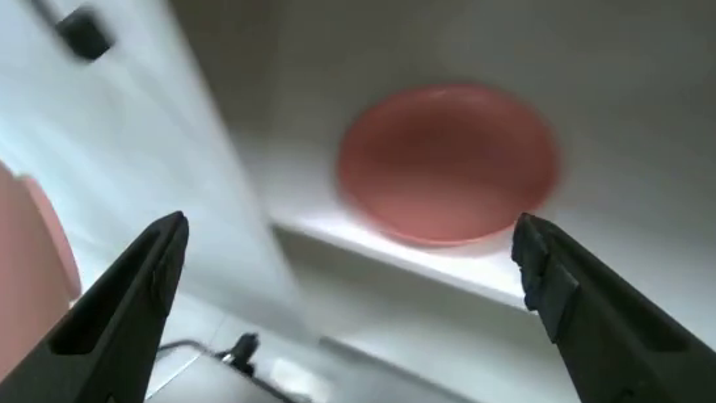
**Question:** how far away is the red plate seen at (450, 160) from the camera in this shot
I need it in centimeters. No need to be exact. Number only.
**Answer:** 35

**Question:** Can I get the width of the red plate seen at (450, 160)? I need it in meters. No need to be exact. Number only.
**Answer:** 0.18

